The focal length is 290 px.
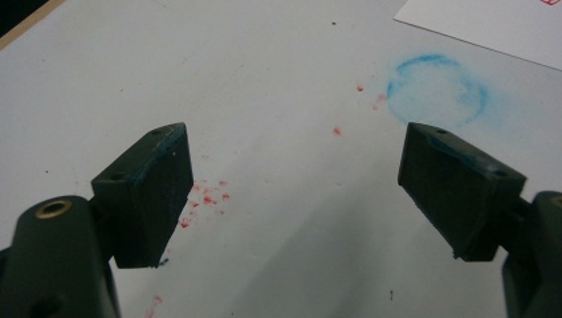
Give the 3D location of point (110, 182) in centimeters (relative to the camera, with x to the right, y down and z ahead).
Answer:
(-4.1, 0.6, 6.9)

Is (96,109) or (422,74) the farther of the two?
(96,109)

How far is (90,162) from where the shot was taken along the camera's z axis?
7.48 inches

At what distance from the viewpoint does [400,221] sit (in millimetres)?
123

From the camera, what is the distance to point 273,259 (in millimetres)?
130

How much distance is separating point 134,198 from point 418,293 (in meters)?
0.106

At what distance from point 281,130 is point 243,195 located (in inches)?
1.64

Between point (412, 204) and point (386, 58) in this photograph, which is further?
point (386, 58)

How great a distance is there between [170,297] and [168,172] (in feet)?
0.256

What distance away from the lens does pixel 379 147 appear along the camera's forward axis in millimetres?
141

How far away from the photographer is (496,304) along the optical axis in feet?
0.335

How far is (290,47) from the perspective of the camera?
189mm

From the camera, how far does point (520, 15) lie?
0.500 ft

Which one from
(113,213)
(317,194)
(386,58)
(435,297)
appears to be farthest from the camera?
(386,58)

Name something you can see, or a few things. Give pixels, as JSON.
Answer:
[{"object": "blue ink ring stain", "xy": [438, 89]}]

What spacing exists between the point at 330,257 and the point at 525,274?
0.070 metres

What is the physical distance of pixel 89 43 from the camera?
0.264 m

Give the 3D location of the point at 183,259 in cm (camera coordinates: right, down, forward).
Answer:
(-4.8, 4.9, 14.1)
